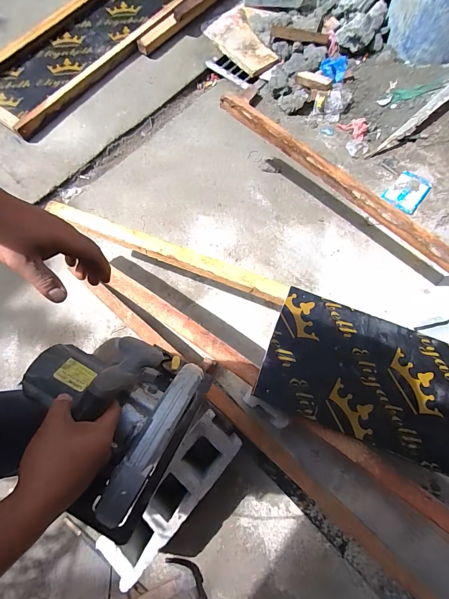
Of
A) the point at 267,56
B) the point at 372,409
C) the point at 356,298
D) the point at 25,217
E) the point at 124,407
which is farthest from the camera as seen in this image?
the point at 267,56

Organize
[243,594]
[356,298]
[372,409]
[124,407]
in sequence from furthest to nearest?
1. [356,298]
2. [243,594]
3. [372,409]
4. [124,407]

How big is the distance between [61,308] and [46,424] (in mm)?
808

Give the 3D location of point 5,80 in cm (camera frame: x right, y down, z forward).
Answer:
(-96.7, -97.0, 135.0)

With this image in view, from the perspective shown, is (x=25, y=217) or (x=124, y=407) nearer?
(x=25, y=217)

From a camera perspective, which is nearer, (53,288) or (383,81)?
(53,288)

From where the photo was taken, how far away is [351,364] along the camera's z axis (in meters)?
0.742

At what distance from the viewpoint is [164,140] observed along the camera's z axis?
127.1 centimetres

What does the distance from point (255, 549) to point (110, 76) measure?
6.130ft

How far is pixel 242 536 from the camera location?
2.830 ft

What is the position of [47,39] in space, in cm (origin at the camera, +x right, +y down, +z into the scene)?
(-80.0, -117.4, 137.9)

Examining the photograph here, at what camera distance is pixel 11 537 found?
0.876 ft

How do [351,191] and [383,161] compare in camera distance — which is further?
[383,161]

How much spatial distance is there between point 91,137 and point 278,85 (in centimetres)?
83.7

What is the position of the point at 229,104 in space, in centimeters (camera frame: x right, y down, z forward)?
(1.7, -62.4, 97.6)

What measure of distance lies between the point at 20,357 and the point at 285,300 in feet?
2.868

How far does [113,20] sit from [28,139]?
0.773m

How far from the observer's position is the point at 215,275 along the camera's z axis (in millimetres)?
827

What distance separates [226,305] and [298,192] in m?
0.538

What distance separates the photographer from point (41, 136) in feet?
4.080

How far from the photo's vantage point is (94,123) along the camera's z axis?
126.2 centimetres

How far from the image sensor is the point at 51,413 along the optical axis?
13.54 inches

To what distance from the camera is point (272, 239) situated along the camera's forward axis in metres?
1.140
